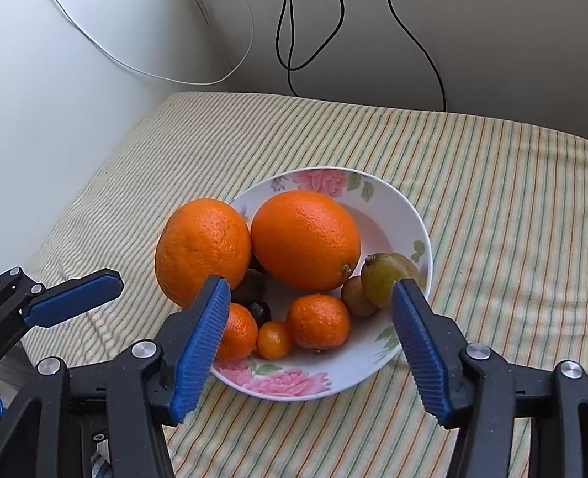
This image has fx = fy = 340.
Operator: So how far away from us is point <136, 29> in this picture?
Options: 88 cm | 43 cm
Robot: 43 cm
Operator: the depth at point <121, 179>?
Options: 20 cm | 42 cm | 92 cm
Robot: 42 cm
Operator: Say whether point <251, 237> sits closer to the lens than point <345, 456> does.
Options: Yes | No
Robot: No
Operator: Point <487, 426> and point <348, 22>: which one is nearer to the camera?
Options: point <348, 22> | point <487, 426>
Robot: point <487, 426>
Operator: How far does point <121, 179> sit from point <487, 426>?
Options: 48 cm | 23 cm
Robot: 48 cm
